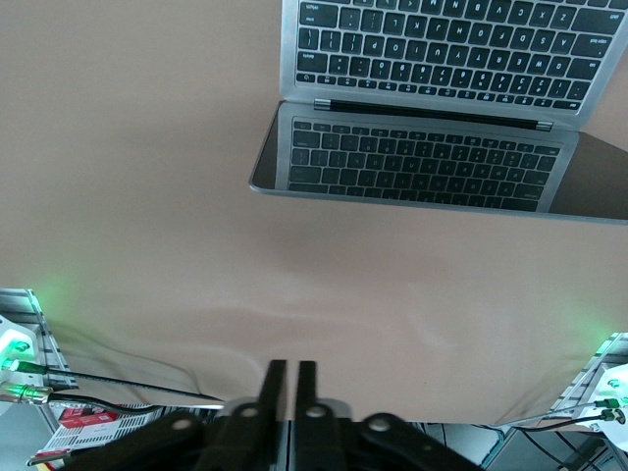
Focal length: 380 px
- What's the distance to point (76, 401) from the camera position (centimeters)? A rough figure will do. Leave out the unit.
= 55
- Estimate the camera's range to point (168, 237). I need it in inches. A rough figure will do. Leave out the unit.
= 18
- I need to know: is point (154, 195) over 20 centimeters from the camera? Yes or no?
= yes
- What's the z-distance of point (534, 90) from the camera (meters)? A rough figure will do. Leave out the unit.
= 0.35
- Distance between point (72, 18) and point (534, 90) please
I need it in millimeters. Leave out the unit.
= 414
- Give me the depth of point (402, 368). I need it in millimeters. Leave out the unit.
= 589
